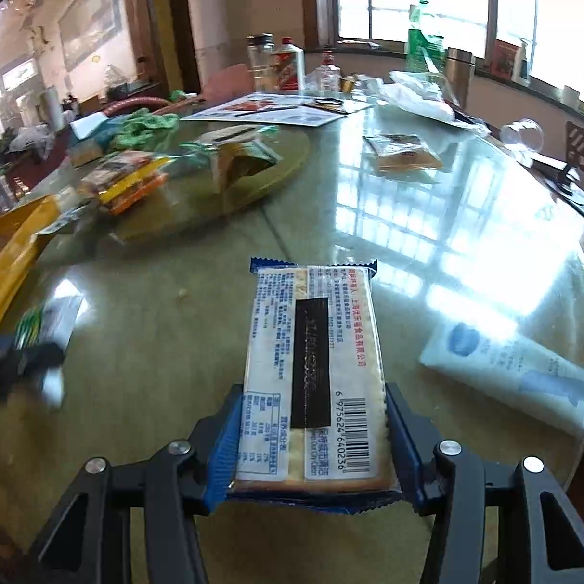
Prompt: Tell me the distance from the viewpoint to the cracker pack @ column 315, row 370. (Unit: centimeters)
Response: It's about 11.3 cm away.

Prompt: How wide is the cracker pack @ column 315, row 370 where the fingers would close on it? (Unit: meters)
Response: Roughly 0.054 m.

